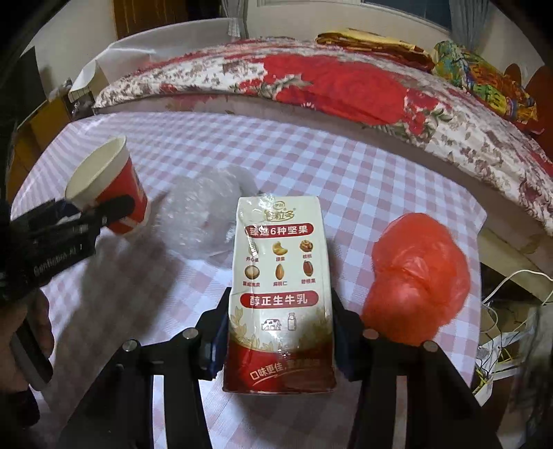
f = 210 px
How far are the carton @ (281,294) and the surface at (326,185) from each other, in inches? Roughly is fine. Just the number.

6

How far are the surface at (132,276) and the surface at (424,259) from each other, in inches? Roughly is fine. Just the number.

9

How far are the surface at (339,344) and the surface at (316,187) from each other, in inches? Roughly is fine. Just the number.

6

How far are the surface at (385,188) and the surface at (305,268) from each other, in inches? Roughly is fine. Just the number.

6

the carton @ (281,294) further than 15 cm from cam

no

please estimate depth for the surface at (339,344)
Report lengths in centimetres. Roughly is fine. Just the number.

8

